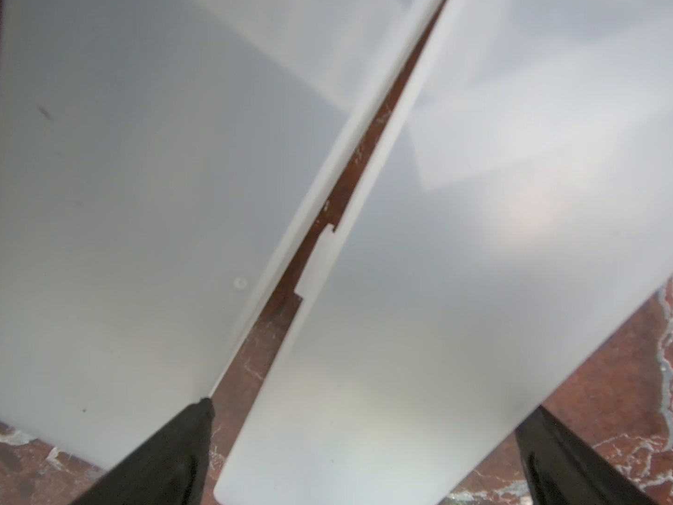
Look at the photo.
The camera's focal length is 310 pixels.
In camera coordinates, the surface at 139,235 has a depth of 8 centimeters.
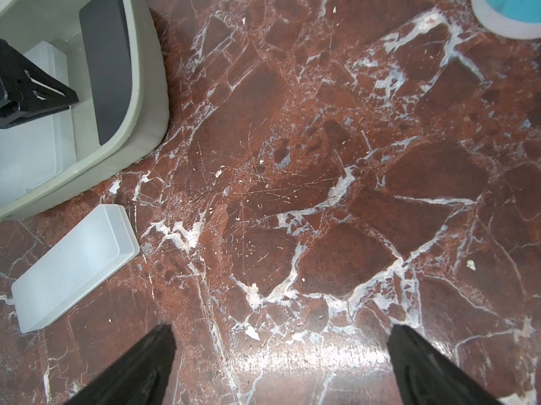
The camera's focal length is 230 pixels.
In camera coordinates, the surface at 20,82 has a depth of 26 centimeters.
